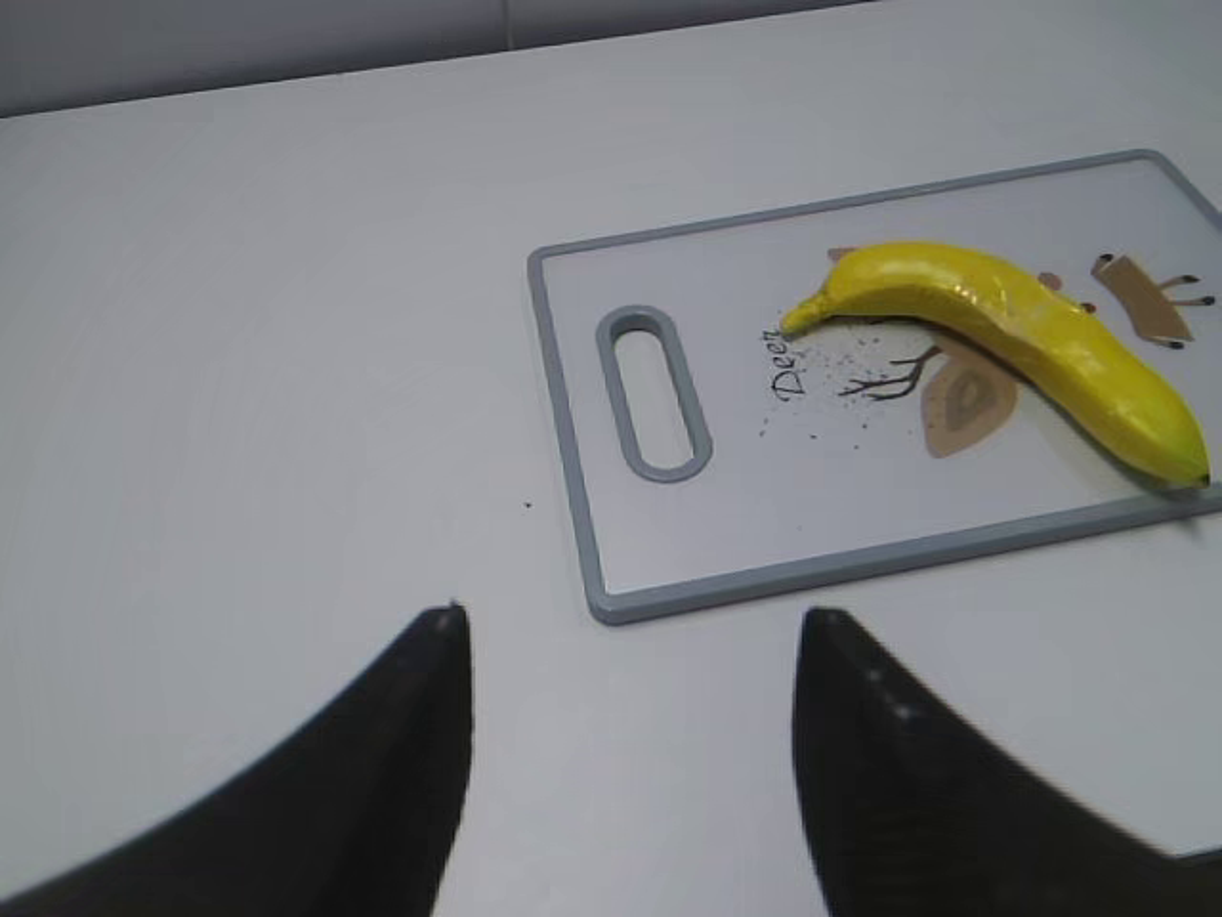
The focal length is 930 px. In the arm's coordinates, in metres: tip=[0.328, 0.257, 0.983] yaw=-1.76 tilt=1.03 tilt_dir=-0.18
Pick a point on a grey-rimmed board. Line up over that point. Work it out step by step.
Grey-rimmed board: at (573, 459)
Going straight down, the gripper lands: below the picture
Offset right in the picture ≈ -0.026 m
Offset up in the picture ≈ 0.203 m
Picture right, in the arm's axes = (cos(yaw), sin(yaw)) = (cos(-1.76), sin(-1.76)) = (-0.188, -0.982)
Picture up, in the arm's axes = (-sin(yaw), cos(yaw)) = (0.982, -0.188)
Move = offset right * picture right + offset up * picture up = -0.026 * (-0.188, -0.982) + 0.203 * (0.982, -0.188) = (0.204, -0.013) m
Goal = tip + move = (0.328, 0.257) + (0.204, -0.013) = (0.532, 0.244) m
Length of the move = sqrt(0.204^2 + (-0.013)^2) = 0.204 m
Lined up before moving (within 0.02 m)? 0.204 >= 0.02, so no
